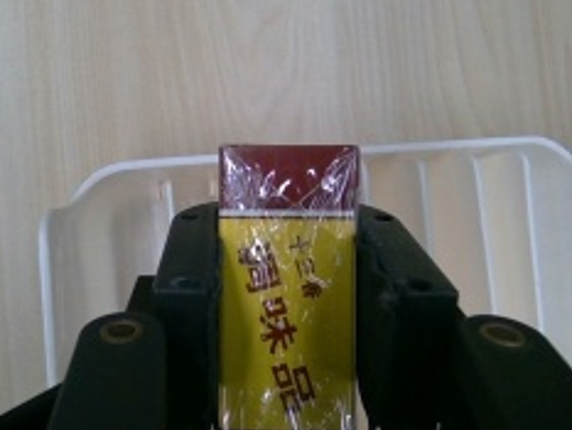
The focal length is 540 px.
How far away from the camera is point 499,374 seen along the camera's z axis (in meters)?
0.064

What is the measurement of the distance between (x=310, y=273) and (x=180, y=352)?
1.02 inches

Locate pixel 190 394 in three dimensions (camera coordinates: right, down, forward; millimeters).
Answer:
(-14, 26, 77)

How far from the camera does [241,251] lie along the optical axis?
0.295 feet

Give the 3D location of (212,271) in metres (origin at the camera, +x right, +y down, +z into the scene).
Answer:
(-0.011, 0.009, 0.080)

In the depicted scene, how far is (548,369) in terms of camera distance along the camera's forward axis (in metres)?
0.066

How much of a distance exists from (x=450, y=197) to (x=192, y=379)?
0.790 ft

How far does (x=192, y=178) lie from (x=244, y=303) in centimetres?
17.6

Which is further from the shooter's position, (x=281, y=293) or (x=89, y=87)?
(x=89, y=87)

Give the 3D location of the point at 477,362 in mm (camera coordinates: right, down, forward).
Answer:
(23, 18, 67)

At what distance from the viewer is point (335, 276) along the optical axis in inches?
3.57

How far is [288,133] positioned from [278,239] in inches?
7.49

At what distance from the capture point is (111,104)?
0.251 meters

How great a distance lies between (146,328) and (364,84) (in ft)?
0.792

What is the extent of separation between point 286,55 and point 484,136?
12.0 centimetres

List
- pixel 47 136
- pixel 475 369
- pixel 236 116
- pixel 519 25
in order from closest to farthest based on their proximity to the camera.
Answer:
pixel 475 369, pixel 47 136, pixel 236 116, pixel 519 25

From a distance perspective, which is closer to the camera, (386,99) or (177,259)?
(177,259)

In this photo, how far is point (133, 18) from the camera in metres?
0.256

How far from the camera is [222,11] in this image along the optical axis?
26.8 cm

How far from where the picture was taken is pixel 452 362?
0.072 meters

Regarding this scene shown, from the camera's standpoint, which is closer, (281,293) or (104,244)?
(281,293)

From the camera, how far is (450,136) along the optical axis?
302 mm

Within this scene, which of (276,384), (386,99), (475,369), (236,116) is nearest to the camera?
(475,369)
